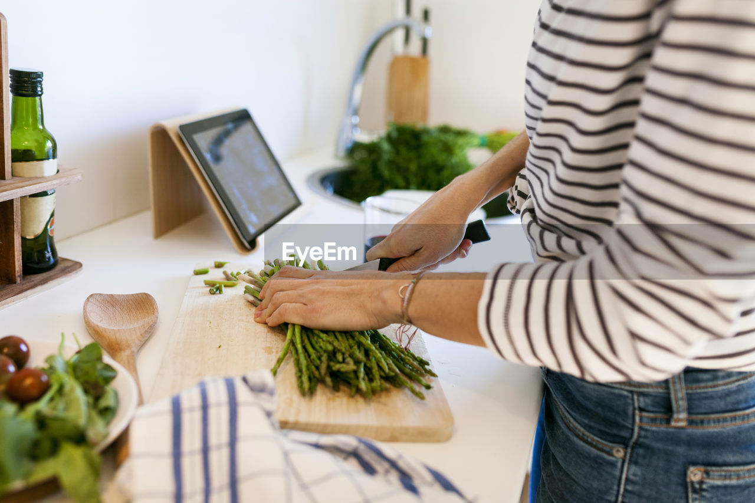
1. What's the distance to the wooden spoon located at (121, 336) from the camera position?
About 86.7 cm.
2. What distance is the green glass bottle located at (33, 164) from the camera at?
About 95.3 cm.
3. Can you tell me which is farther away, the spot at pixel (177, 371) or the spot at pixel (99, 52)?
The spot at pixel (99, 52).
4. Does the spot at pixel (689, 153) appear deeper in the image than the bunch of green asparagus located at (342, 351)? (yes/no)
No.
5. how far away is the spot at pixel (492, 421) from the camera in this shot
About 83.0 cm.
6. Distance between the green glass bottle located at (33, 164) and the wooden spoon located at (121, 336) please
About 23.1 cm.
